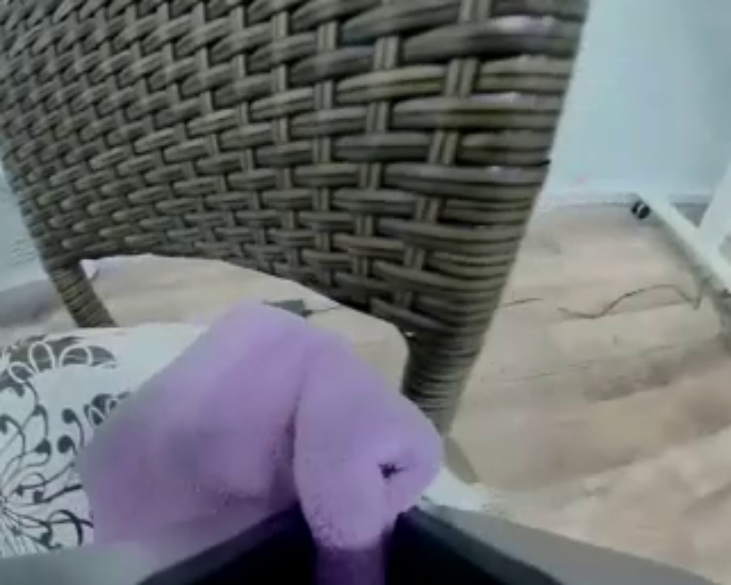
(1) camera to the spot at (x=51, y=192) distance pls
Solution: Its depth is about 13.9 centimetres.
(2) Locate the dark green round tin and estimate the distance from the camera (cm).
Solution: I can't spot any dark green round tin.
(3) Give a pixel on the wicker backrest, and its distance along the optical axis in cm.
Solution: (x=306, y=17), 7.2 centimetres
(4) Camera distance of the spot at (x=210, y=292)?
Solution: About 79.3 centimetres.
